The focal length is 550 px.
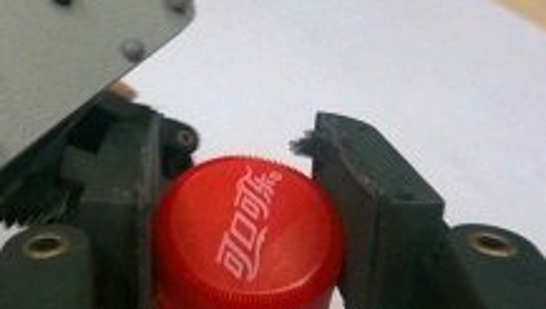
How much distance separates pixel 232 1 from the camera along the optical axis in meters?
0.462

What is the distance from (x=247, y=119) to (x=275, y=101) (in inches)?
1.10

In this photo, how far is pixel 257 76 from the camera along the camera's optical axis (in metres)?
0.407

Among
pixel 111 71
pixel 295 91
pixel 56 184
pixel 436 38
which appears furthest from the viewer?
pixel 436 38

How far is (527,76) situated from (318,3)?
0.563ft

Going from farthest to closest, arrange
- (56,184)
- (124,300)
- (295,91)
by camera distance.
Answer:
(295,91)
(56,184)
(124,300)

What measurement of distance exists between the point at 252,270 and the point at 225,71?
319 mm

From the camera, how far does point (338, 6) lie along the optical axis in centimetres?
47.9

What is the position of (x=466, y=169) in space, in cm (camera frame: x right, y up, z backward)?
(12.3, -0.9, -37.5)

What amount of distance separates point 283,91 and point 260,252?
30.6cm

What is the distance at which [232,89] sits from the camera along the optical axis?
39.4 cm

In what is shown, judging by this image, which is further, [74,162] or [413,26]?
[413,26]

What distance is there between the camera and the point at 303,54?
1.413 ft

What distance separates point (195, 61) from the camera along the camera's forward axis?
0.407 metres

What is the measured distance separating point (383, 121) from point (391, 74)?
53 millimetres

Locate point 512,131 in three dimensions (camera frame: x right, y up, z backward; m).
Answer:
(0.163, 0.016, -0.405)

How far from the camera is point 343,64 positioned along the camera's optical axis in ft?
1.405

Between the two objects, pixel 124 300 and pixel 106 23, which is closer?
pixel 106 23

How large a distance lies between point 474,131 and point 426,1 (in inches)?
6.03

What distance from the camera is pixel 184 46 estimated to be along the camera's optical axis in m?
0.414

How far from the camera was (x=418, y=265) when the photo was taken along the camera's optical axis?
96 mm

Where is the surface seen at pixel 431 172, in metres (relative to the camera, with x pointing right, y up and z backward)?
(0.099, -0.011, -0.369)
